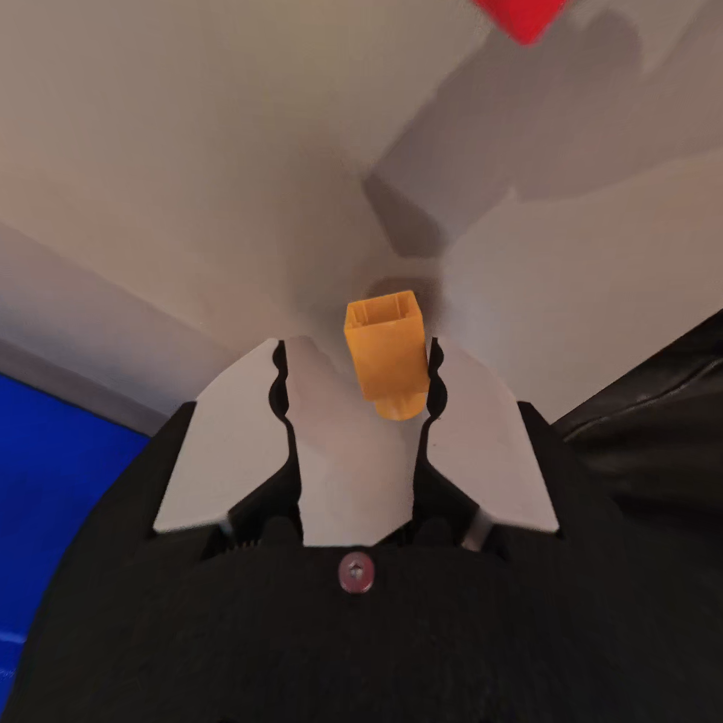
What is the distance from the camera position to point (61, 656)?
0.044 m

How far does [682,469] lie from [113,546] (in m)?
0.328

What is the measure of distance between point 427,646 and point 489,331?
0.446ft

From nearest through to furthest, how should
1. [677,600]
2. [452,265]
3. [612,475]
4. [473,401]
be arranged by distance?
[473,401]
[452,265]
[677,600]
[612,475]

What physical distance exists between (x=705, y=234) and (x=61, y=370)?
0.323 metres

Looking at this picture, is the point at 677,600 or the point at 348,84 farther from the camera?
the point at 677,600

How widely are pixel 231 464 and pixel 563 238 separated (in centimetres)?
15.2

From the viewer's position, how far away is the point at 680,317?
14.7 cm

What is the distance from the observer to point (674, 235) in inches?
5.04

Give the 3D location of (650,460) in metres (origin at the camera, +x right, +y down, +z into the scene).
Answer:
(0.223, 0.076, 0.234)

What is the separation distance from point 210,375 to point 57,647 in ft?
0.453

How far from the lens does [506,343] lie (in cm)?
15.7

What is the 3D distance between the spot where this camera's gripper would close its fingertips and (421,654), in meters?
0.114

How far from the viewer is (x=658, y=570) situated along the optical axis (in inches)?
7.96

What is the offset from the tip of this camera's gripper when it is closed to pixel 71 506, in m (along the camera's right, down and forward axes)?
(-0.137, 0.079, 0.002)

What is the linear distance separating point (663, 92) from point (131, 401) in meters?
0.280

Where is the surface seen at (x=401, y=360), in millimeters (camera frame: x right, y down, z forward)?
(16, -1, 124)

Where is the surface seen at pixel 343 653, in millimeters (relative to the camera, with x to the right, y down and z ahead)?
(-2, 39, 41)

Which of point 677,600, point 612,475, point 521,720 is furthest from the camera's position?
point 612,475

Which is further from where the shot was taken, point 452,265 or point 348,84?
point 452,265

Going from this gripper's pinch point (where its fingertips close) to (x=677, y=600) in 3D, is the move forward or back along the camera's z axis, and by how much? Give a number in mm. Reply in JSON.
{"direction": "forward", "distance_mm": 49}

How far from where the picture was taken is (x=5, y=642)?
0.221 meters

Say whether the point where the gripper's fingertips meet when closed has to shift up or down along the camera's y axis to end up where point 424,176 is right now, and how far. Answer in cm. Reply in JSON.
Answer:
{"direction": "up", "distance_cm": 6.3}

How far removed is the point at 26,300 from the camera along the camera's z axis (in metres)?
0.150

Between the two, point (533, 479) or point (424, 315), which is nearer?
point (533, 479)

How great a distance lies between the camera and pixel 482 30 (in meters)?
0.098

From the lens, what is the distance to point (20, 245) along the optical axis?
0.448 feet
